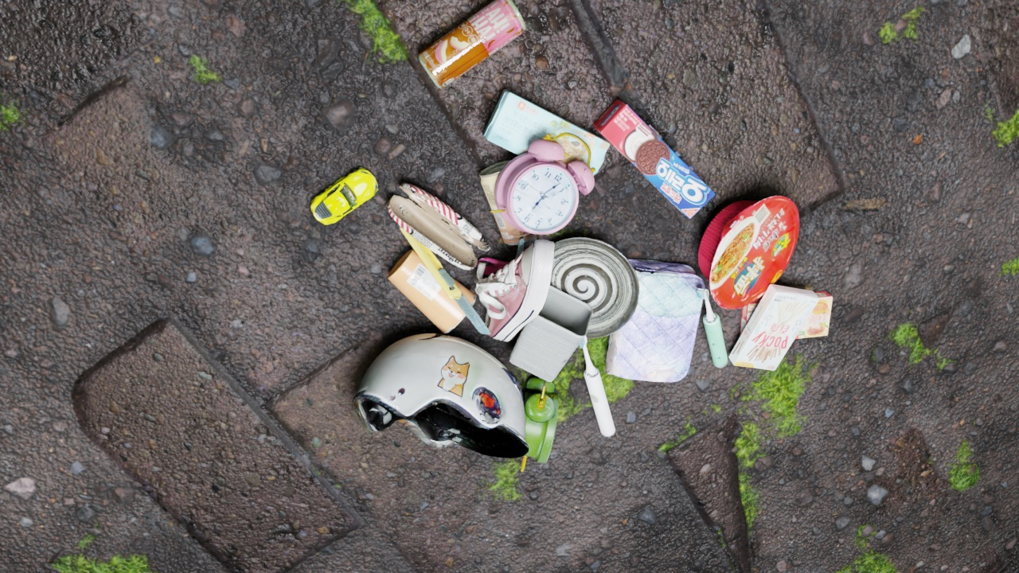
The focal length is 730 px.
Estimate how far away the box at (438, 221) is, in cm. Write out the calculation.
Opposite edges: (390, 197), (477, 260)
True span: about 15.8 cm
Apparent span = sqrt((477 - 390)^2 + (260 - 197)^2) = 107 px
Depth = focal length * true span / apparent span = 730 * 15.8 / 107 = 107.8 cm
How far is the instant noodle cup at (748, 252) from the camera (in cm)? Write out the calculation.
Opposite edges: (742, 201), (742, 307)
True span: about 16.6 cm
Apparent span = 307 - 201 = 106 px
Depth = focal length * true span / apparent span = 730 * 16.6 / 106 = 114.3 cm
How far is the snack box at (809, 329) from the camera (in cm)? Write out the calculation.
Opposite edges: (740, 322), (831, 312)
True span: about 15.6 cm
Apparent span = sqrt((831 - 740)^2 + (322 - 312)^2) = 92 px
Depth = focal length * true span / apparent span = 730 * 15.6 / 92 = 123.8 cm
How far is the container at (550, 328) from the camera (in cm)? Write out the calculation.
Opposite edges: (577, 298), (529, 373)
True span: about 13.9 cm
Apparent span = sqrt((577 - 529)^2 + (373 - 298)^2) = 89 px
Depth = focal length * true span / apparent span = 730 * 13.9 / 89 = 114.0 cm
